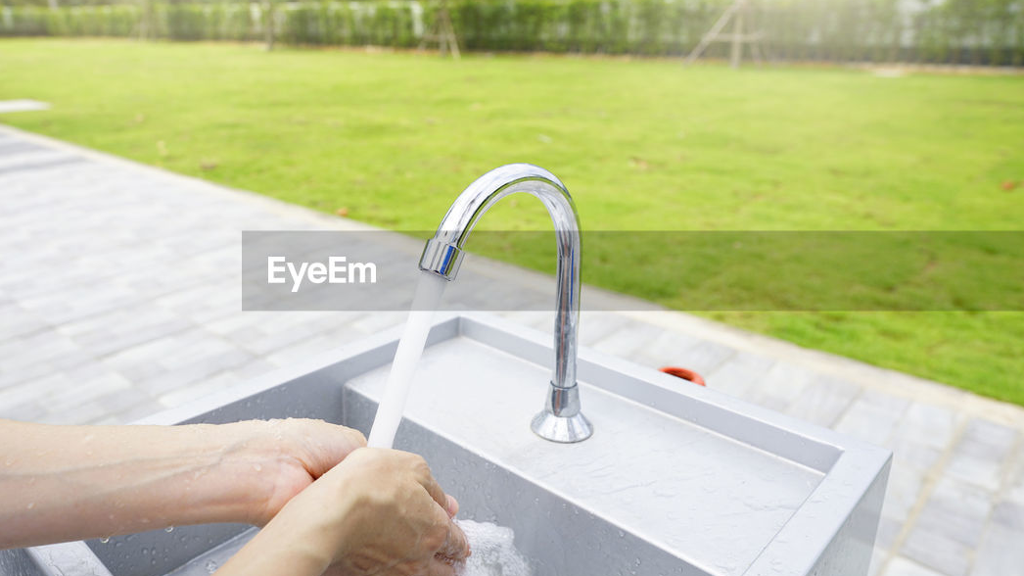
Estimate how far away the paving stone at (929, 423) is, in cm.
248.0
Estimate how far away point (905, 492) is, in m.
2.137
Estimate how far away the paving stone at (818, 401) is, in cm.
262.7
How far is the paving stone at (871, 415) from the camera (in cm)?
251.6
